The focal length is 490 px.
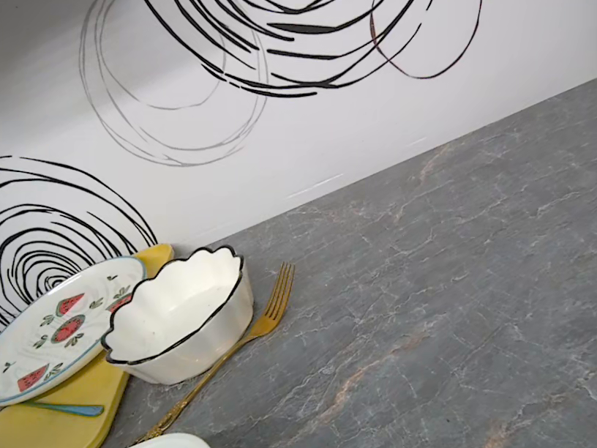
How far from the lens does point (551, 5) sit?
1.715 ft

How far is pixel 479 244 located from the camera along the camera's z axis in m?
0.393

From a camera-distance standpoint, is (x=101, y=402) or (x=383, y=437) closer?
(x=383, y=437)

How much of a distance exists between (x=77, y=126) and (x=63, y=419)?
30.6 centimetres

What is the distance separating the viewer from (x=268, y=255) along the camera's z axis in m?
0.537

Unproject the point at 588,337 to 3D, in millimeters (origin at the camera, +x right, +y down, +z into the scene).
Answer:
(180, 65, 277)

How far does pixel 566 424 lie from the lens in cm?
24.2

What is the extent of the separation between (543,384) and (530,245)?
0.414ft

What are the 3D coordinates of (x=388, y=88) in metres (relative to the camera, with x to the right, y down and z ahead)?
(0.106, -0.141, 0.567)

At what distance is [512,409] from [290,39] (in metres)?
0.428

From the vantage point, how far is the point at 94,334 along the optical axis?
0.548 metres

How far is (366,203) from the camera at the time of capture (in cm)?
53.4

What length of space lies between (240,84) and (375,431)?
40.3cm

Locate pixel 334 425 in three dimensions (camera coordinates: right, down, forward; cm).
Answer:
(2.5, 12.6, 31.6)

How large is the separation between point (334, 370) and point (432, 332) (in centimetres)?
7.7

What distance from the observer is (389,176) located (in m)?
0.555

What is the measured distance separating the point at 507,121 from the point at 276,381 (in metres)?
0.367

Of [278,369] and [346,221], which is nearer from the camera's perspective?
[278,369]

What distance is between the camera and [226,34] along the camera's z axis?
1.839 ft

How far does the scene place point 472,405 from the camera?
280 millimetres

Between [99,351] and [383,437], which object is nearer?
[383,437]

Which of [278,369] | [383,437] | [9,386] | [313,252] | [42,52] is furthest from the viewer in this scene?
[42,52]

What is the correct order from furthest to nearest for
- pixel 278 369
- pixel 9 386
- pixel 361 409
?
pixel 9 386 > pixel 278 369 > pixel 361 409
